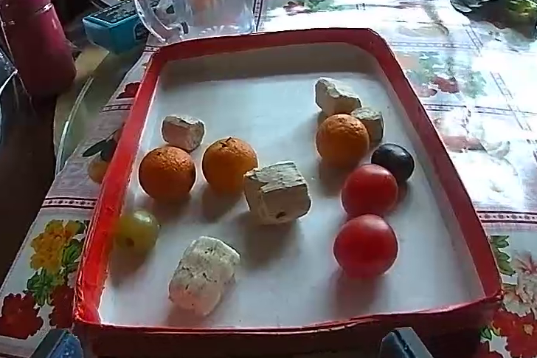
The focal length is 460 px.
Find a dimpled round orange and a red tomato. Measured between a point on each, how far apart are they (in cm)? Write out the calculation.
Dimpled round orange: at (168, 169), depth ≈ 27.9 cm
Red tomato: at (364, 245), depth ≈ 21.5 cm
Offset across the image ≈ 11.2 cm
Depth offset = 27.9 − 21.5 = 6.4 cm
Straight-line distance = √(offset across the image² + depth offset²) = √(11.2² + 6.4²) = 12.9 cm
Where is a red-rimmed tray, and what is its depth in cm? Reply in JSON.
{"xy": [250, 85], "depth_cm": 38.3}
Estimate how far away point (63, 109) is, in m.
0.480
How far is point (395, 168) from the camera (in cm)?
26.4
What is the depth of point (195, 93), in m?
0.386
